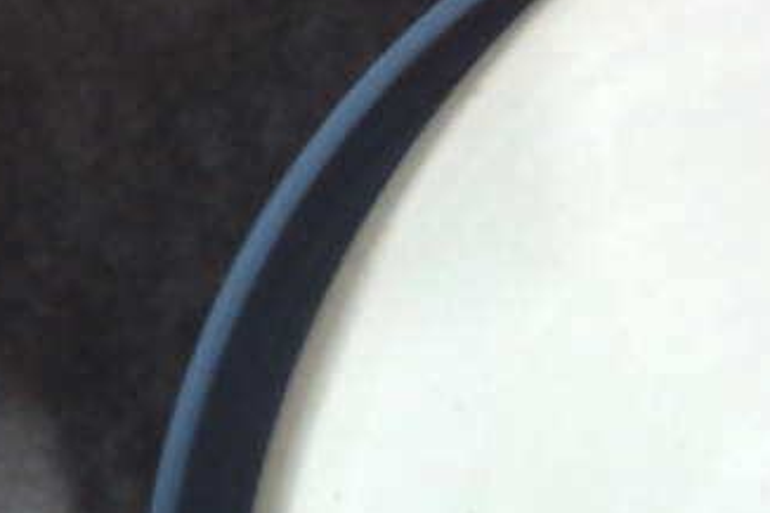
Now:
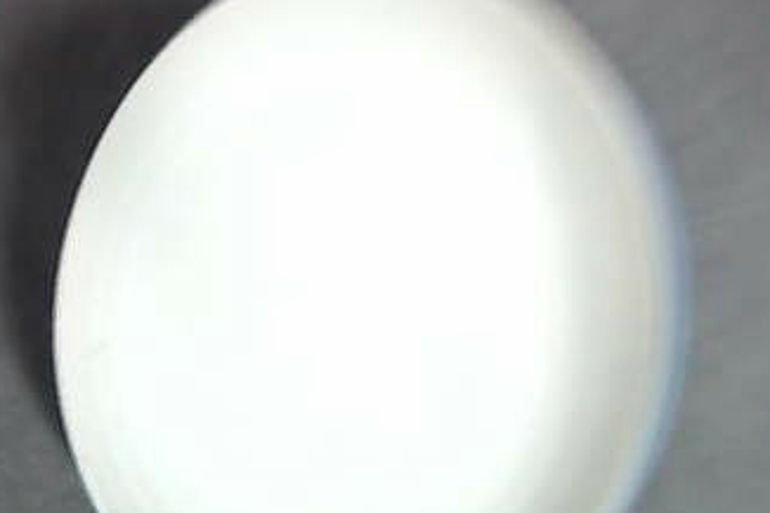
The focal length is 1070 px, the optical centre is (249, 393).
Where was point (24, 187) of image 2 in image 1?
[100, 183]
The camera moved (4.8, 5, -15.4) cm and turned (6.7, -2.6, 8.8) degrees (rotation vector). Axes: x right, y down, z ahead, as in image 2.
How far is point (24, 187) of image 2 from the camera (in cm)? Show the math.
Match in image 1: (100, 183)
Lens distortion: small
With the camera's turn undone = (100, 183) rotated by (-6.7, 2.6, -8.8) degrees = (131, 332)
Disparity in y = 332 − 187 = 145 px
Pixels from centre = 332 − 393 = -61 px
Depth = (focal length × move down − pixels from centre × move ahead) / disparity = (1070 × 5 − (-61) × (-15.4)) / 145 = (5350 − 939.4) / 145 = 4410.6 / 145 = 30.4 cm
